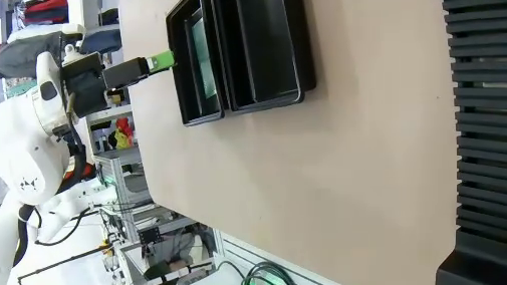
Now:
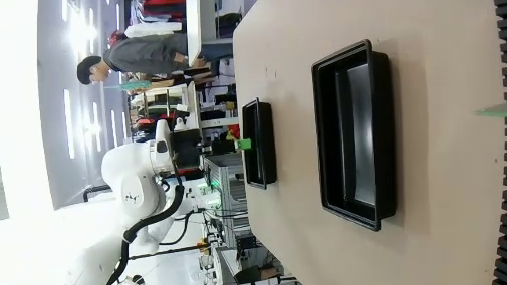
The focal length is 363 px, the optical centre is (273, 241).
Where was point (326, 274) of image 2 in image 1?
[243, 201]
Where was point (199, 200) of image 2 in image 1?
[94, 197]
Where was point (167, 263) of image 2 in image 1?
[71, 272]
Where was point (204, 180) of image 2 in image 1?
[97, 179]
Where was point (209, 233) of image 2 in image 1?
[109, 233]
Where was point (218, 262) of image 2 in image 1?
[123, 260]
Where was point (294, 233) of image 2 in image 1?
[200, 174]
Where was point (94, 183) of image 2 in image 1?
out of view
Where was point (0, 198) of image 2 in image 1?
out of view
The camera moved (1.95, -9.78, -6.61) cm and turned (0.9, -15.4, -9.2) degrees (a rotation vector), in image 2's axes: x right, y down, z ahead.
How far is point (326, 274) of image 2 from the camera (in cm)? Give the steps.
In image 1: (243, 201)
Lens distortion: small
With the camera's turn undone = (243, 201) rotated by (-0.9, 15.4, 9.2) degrees = (347, 210)
Shift in y = 210 - 274 = -64 px
Pixels from centre = 210 - 241 = -31 px
Depth = (focal length * move down - pixels from centre * move ahead) / shift = (363 * (-9.78) - (-31) * (-6.61)) / (-64) = (-3550.14 - 204.91) / (-64) = -3755.05 / (-64) = 58.7 cm
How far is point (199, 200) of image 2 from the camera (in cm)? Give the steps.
In image 1: (94, 197)
Lens distortion: too large to triangulate
Estimated depth ~ 275.9 cm
